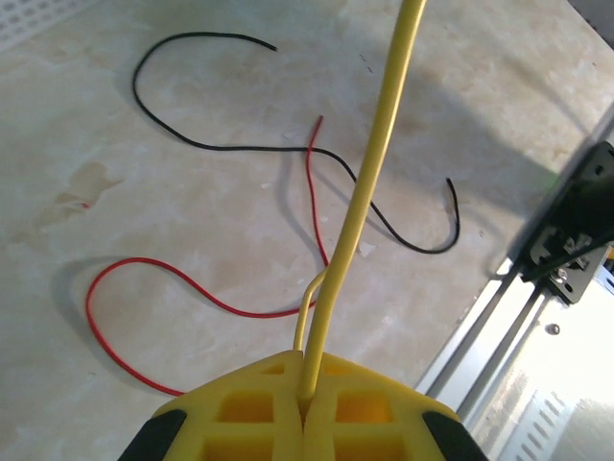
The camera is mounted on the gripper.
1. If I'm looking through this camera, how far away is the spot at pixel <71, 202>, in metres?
Approximately 0.259 m.
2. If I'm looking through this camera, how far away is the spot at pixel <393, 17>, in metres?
Approximately 0.389 m.
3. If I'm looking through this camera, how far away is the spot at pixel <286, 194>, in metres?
Approximately 0.306 m.
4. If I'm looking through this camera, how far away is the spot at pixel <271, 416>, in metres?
Approximately 0.072 m.
